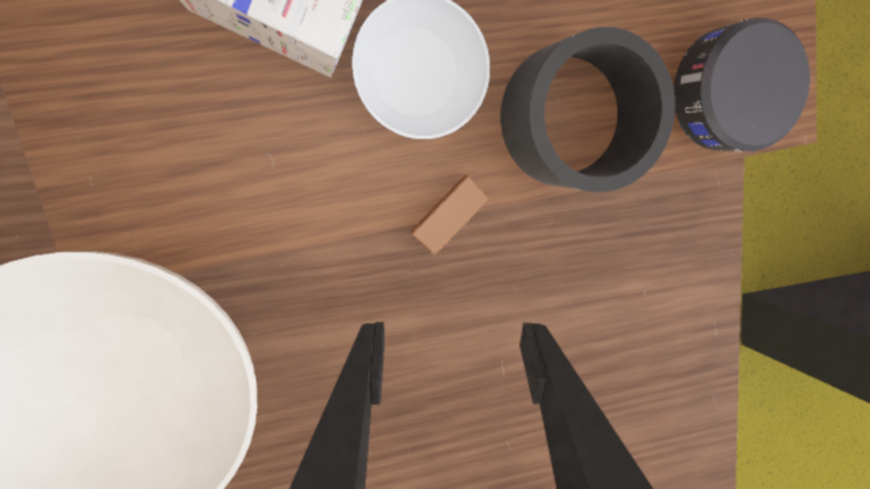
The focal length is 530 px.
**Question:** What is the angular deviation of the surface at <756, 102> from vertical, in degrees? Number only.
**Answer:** 90

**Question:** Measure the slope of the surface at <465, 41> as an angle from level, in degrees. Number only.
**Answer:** 58

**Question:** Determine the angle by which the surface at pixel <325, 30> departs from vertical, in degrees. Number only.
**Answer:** 90

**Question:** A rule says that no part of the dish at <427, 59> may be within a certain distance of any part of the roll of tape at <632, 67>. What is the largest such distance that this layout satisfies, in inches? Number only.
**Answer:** 0.8

